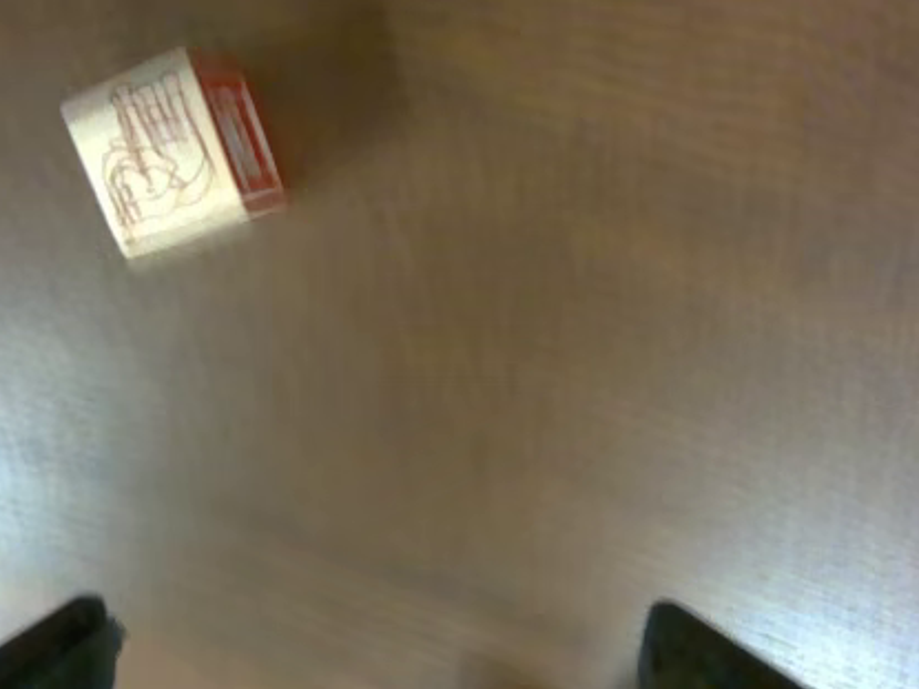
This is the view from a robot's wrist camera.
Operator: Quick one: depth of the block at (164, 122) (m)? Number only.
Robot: 0.144
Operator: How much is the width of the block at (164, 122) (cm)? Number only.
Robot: 3.8
